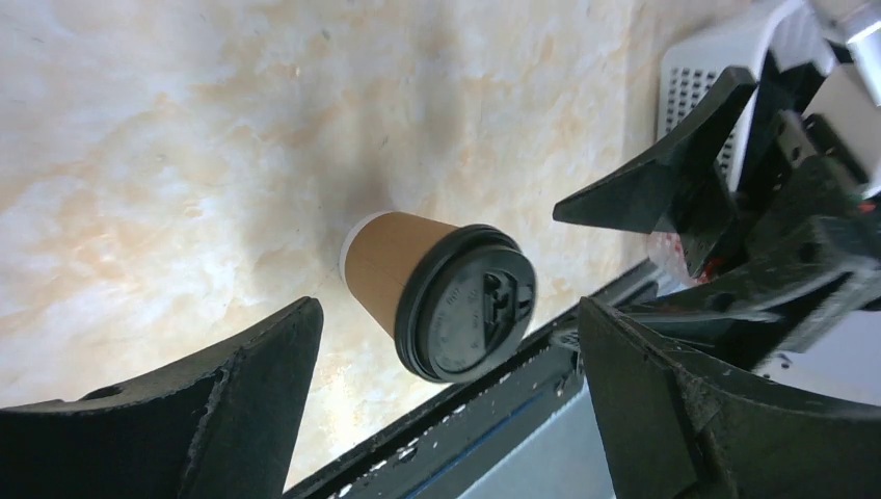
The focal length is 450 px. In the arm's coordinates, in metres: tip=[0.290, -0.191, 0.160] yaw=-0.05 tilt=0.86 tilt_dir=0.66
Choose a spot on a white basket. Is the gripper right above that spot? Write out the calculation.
White basket: at (763, 31)
Spot straight below the gripper: (278, 216)
Error right in the image: about 0.378 m
Error up in the image: about 0.114 m
Image right, in the arm's axes = (cos(yaw), sin(yaw)) = (cos(-0.05), sin(-0.05)) = (0.999, -0.050)
Image up, in the arm's axes = (-sin(yaw), cos(yaw)) = (0.050, 0.999)
Move = error right * image right + error up * image up = 0.378 * (0.999, -0.050) + 0.114 * (0.050, 0.999) = (0.383, 0.095) m
Goal = tip + move = (0.290, -0.191) + (0.383, 0.095) = (0.673, -0.096) m
Length of the move = sqrt(0.383^2 + 0.095^2) = 0.395 m
Lined up (within 0.02 m)? 0.395 >= 0.02, so no
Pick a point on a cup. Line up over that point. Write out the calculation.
Cup: at (438, 276)
Spot straight below the gripper: (278, 216)
Error right in the image: about 0.039 m
Error up in the image: about -0.017 m
Image right, in the arm's axes = (cos(yaw), sin(yaw)) = (cos(-0.05), sin(-0.05)) = (0.999, -0.050)
Image up, in the arm's axes = (-sin(yaw), cos(yaw)) = (0.050, 0.999)
Move = error right * image right + error up * image up = 0.039 * (0.999, -0.050) + (-0.017) * (0.050, 0.999) = (0.038, -0.019) m
Goal = tip + move = (0.290, -0.191) + (0.038, -0.019) = (0.328, -0.210) m
Length of the move = sqrt(0.038^2 + (-0.019)^2) = 0.042 m
Lined up before moving (within 0.02 m)? 0.042 >= 0.02, so no
